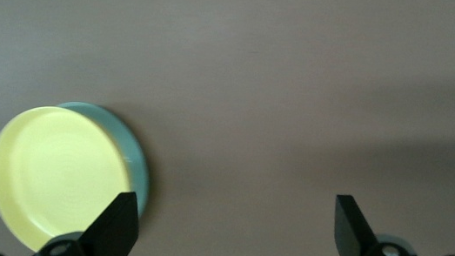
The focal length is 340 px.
1. How far is the yellow plate at (57, 170) laterally from where the fingertips are in cm? Return JSON. Use signs: + is right.
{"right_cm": -23.9}
2. How far is the yellow plate at (57, 170) beyond where the jaws currently end, along the gripper axis in cm? Return JSON.
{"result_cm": 24.2}
